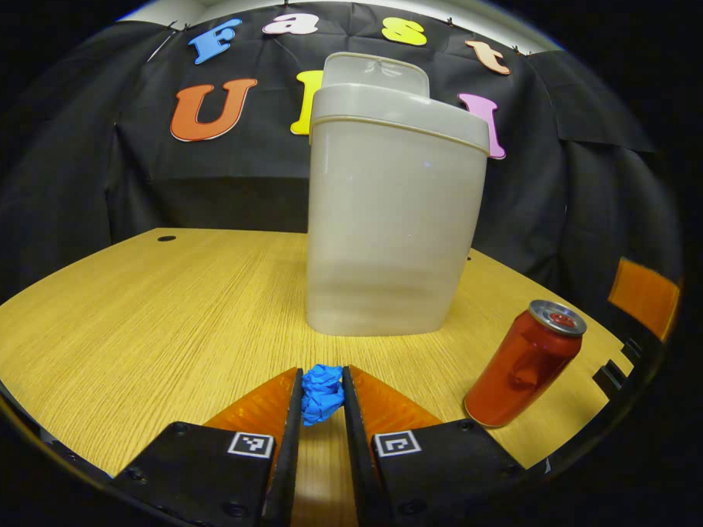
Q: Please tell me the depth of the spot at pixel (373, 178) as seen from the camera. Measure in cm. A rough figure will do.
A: Approximately 19cm.
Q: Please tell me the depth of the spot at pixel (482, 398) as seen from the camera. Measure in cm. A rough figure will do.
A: Approximately 14cm.
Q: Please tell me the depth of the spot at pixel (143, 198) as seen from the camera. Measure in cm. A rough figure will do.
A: Approximately 58cm.
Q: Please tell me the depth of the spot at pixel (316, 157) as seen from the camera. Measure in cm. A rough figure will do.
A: Approximately 19cm.
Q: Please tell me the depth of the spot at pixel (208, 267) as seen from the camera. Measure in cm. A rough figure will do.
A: Approximately 38cm.
